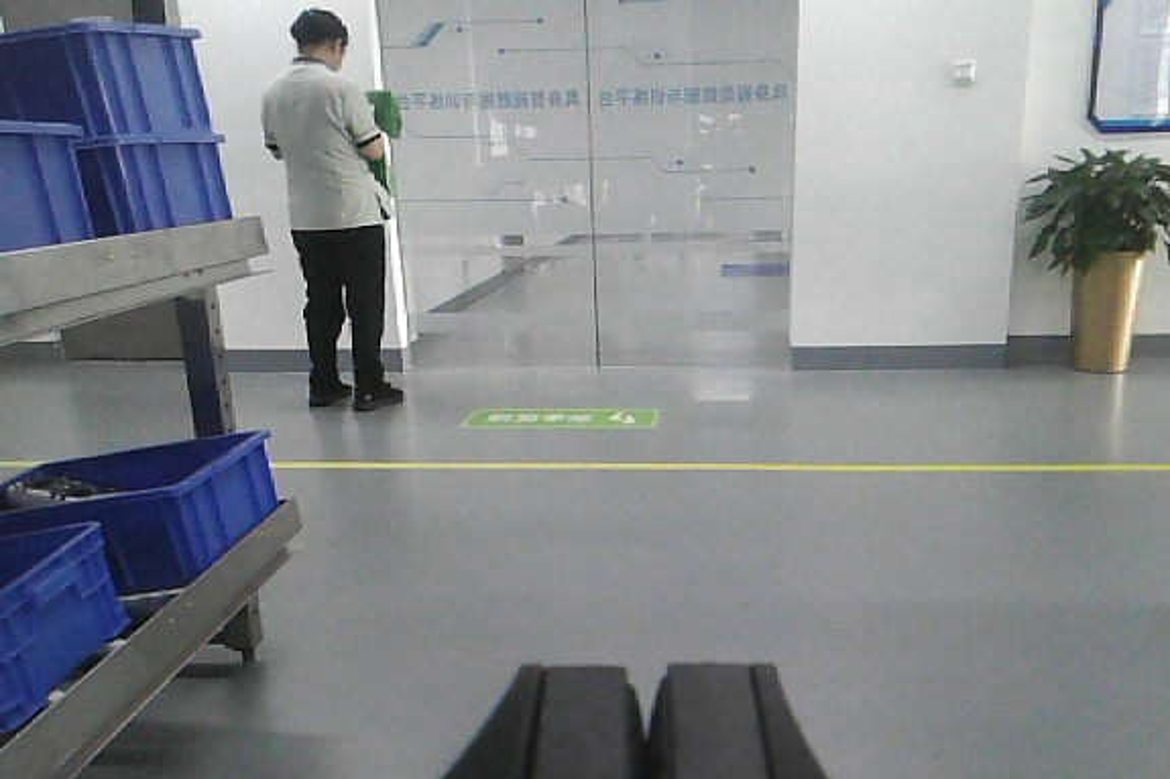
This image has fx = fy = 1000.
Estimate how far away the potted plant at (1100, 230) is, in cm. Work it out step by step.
Actual size: about 74.1 cm
Edges: (1072, 329), (1123, 151)
Apparent size = sqrt((1123 - 1072)^2 + (329 - 151)^2) = 185 px
Depth = focal length * actual size / apparent size = 1000 * 74.1 / 185 = 400.5 cm
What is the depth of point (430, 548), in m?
2.607
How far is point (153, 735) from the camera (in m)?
1.806
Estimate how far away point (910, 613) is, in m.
2.177
